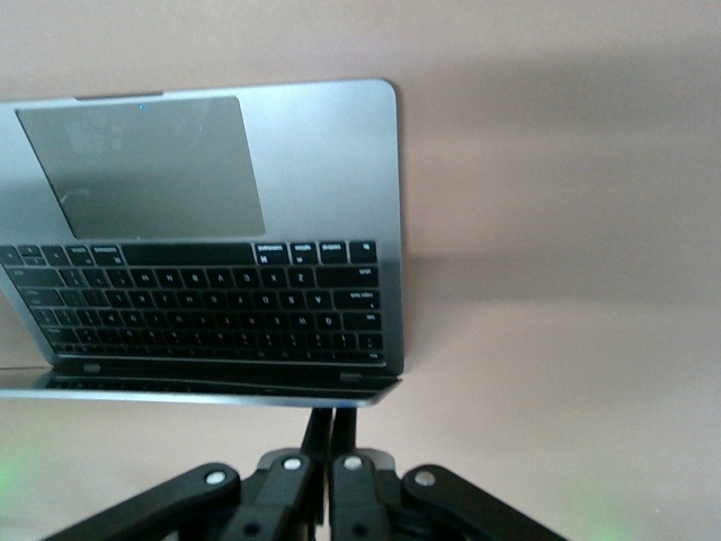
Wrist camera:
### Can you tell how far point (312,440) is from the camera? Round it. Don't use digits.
Fourteen centimetres

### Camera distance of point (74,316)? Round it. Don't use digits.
Thirty-three centimetres

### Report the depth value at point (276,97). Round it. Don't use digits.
Twenty-three centimetres

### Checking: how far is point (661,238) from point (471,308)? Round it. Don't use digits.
Twelve centimetres

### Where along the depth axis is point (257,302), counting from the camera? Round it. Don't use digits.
Thirty-one centimetres

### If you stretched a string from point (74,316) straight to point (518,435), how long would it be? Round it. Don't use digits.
Thirty-seven centimetres

